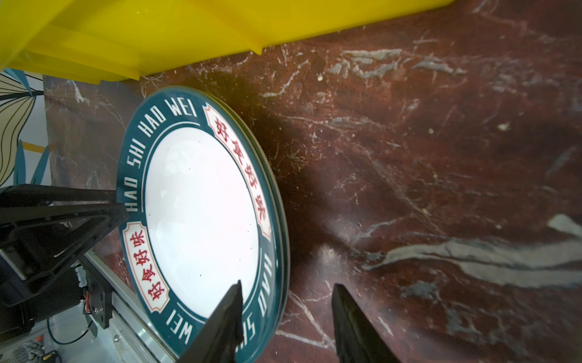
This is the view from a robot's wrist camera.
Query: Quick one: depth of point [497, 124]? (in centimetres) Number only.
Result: 8.1
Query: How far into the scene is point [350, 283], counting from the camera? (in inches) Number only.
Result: 4.7
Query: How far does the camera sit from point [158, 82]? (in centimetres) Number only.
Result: 20.7
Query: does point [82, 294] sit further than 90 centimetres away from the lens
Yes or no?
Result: no
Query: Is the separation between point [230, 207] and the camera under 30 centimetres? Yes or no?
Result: yes
